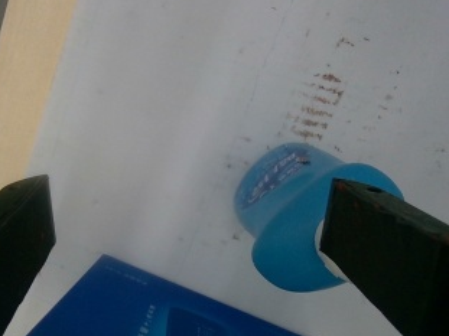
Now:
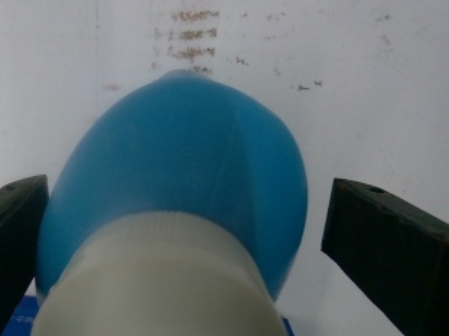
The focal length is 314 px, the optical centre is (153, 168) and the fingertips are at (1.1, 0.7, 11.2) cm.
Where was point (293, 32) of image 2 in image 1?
[378, 141]
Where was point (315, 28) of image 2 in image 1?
[393, 142]
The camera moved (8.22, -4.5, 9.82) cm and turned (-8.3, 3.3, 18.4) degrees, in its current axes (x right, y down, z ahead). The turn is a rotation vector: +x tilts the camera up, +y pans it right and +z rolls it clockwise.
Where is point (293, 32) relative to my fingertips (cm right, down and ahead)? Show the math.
Match in image 1: (378, 141)
Lens distortion: small
Without the rotation = (378, 141) rotated by (8.3, -3.3, -18.4) degrees = (333, 29)
Disparity in x = 333 - 293 = 40 px
Pixels from centre = 333 - 153 = 180 px
Depth = (focal length * move right - pixels from centre * move ahead) / disparity = (314 * 8.22 - 180 * 9.82) / 40 = (2581.08 - 1767.6) / 40 = 813.48 / 40 = 20.3 cm
Right of the camera ~ 9.2 cm
Down from the camera ~ -8.9 cm
From the fingertips = (right, down, depth) - fingertips = (9.2, -8.9, 20.3) - (1.1, 0.7, 11.2) = (8.1, -9.6, 9.1) cm
Is that point where the fingertips would close? no
